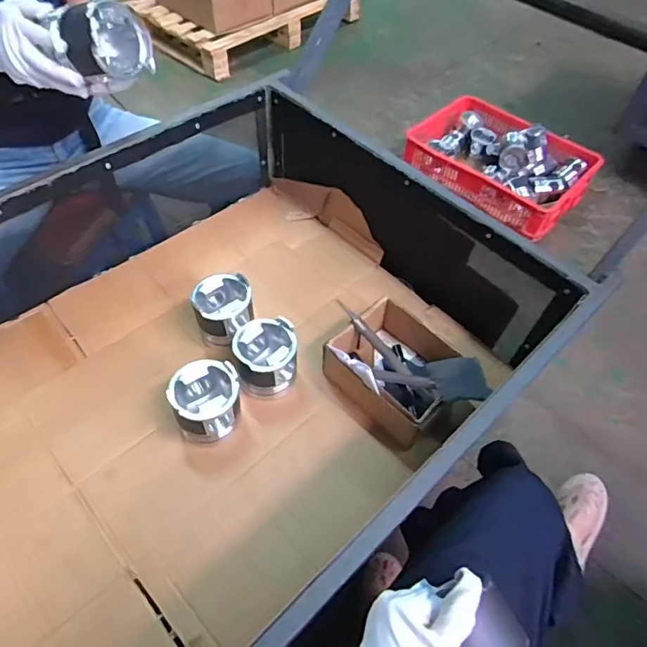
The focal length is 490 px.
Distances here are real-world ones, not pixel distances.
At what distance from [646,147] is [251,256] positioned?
1782 millimetres

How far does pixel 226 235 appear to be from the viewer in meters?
1.030

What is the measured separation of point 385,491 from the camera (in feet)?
2.395

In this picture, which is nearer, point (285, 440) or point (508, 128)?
point (285, 440)

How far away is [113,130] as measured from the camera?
1013 millimetres

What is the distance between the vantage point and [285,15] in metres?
2.353

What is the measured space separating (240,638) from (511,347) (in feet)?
2.047

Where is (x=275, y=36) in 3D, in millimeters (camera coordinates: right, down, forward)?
(-254, -1514, 2566)

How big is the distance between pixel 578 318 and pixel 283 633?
1.719 ft

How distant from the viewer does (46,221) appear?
102.1 cm

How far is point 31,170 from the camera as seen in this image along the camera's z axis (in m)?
0.916

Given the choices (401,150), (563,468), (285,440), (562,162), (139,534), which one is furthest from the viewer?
(401,150)

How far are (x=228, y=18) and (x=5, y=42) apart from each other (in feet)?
6.330

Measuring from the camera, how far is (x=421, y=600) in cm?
40.0

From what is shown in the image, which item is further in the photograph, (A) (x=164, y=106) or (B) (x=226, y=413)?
(A) (x=164, y=106)

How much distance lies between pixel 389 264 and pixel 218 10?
1898 millimetres

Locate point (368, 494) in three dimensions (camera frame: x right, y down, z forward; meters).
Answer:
(0.068, 0.256, 0.731)

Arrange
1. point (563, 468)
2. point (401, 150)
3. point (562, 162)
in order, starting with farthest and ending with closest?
point (401, 150)
point (562, 162)
point (563, 468)

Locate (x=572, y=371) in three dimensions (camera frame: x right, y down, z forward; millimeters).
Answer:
(693, 134, 1357)

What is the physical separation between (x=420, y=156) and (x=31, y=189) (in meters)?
1.461

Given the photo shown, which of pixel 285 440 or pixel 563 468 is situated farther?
pixel 563 468

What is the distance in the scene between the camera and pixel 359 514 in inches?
28.09

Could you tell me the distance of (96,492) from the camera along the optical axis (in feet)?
2.302
